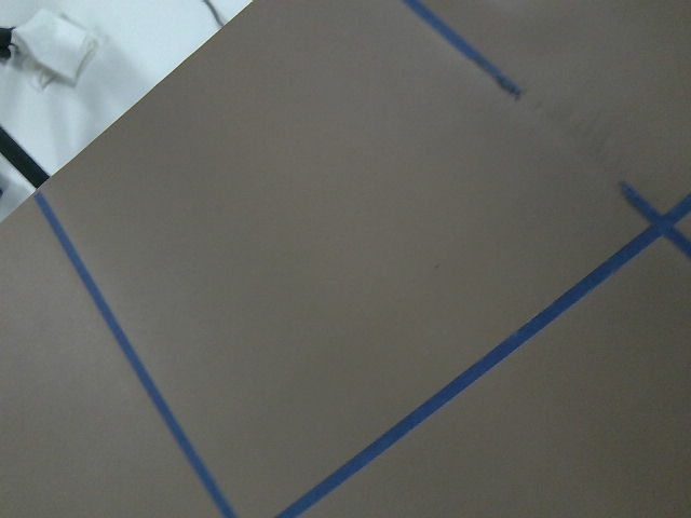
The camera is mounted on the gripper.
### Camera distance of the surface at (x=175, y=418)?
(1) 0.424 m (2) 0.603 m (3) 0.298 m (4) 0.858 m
1

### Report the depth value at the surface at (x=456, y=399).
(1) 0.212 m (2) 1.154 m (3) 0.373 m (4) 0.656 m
3

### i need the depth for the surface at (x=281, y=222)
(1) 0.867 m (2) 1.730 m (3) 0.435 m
3

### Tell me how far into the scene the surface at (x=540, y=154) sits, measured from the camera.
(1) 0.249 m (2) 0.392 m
2

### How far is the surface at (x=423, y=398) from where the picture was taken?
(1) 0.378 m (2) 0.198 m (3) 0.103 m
1

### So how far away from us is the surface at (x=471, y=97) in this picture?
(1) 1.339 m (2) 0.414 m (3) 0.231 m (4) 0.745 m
2

